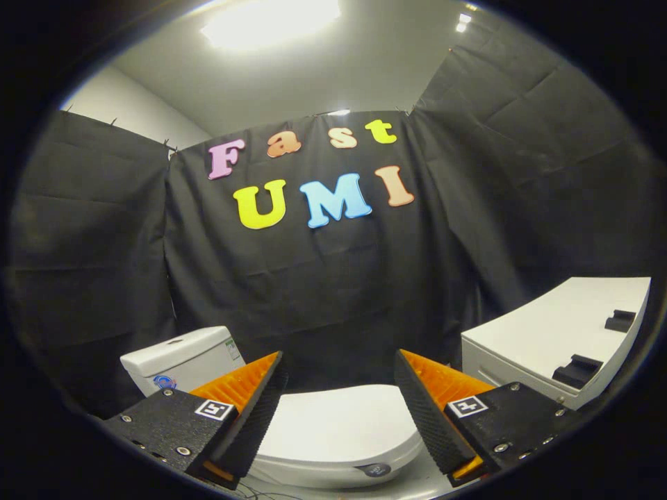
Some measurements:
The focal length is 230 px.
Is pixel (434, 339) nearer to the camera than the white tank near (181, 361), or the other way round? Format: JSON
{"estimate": "white tank near (181, 361)"}
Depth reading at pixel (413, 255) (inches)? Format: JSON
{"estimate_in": 43.5}
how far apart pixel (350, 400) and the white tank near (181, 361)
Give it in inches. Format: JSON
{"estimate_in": 16.6}
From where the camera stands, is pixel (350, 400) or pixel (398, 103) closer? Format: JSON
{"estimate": "pixel (350, 400)"}
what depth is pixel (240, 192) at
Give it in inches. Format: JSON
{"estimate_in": 48.8}
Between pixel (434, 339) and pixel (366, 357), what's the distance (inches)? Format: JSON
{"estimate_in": 14.5}
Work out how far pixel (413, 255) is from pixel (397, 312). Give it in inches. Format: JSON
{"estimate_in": 13.4}
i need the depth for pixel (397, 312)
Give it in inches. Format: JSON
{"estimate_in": 40.5}
